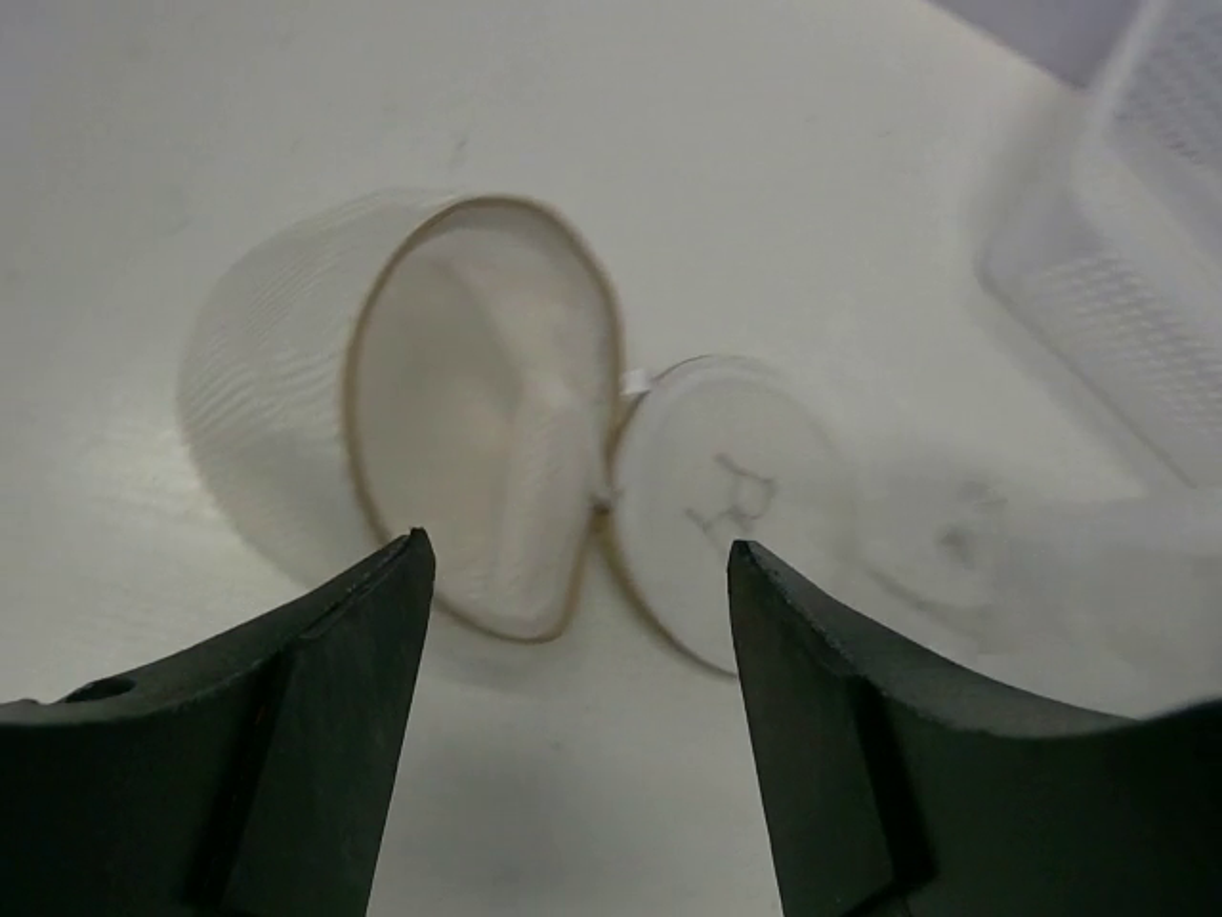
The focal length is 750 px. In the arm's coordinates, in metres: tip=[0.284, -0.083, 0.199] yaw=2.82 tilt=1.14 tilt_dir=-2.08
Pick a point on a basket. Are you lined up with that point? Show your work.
Basket: pixel (1127, 268)
Spot straight below the gripper: (424, 594)
Offset right in the image ≈ 0.336 m
Offset up in the image ≈ 0.174 m
Image right, in the arm's axes = (cos(yaw), sin(yaw)) = (cos(2.82), sin(2.82)) = (-0.949, 0.316)
Image up, in the arm's axes = (-sin(yaw), cos(yaw)) = (-0.316, -0.949)
Move = offset right × image right + offset up × image up = 0.336 × (-0.949, 0.316) + 0.174 × (-0.316, -0.949) = (-0.374, -0.059) m
Target = tip + move = (0.284, -0.083) + (-0.374, -0.059) = (-0.090, -0.142) m
Length of the move = √((-0.374)² + (-0.059)²) = 0.379 m
Lined up (within 0.02 m)? 0.379 ≥ 0.02, so no
